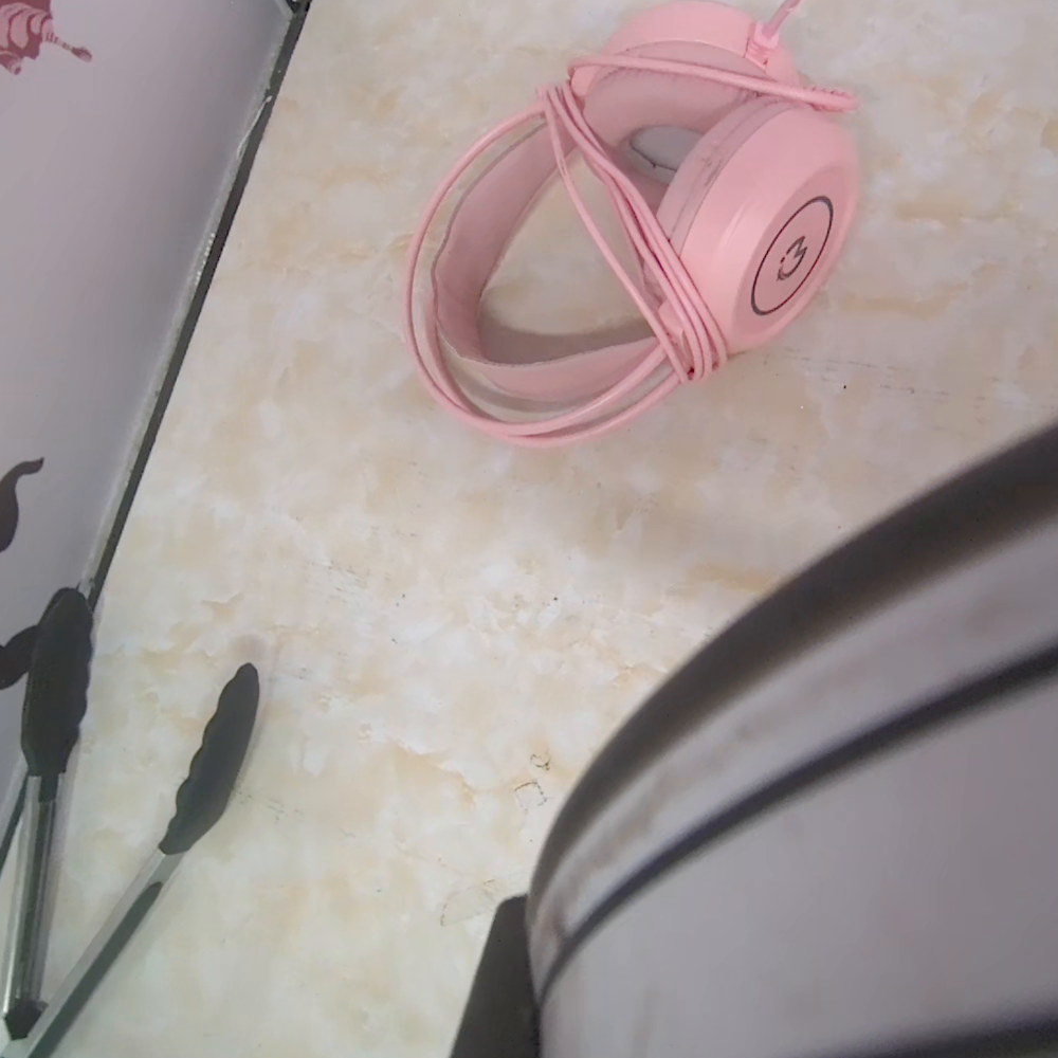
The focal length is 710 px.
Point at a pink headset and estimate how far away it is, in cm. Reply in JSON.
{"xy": [756, 230], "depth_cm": 28.2}
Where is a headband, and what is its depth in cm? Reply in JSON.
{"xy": [507, 216], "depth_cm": 39.5}
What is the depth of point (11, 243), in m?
0.413
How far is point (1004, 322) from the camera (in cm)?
34.0
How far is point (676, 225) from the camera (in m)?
0.295
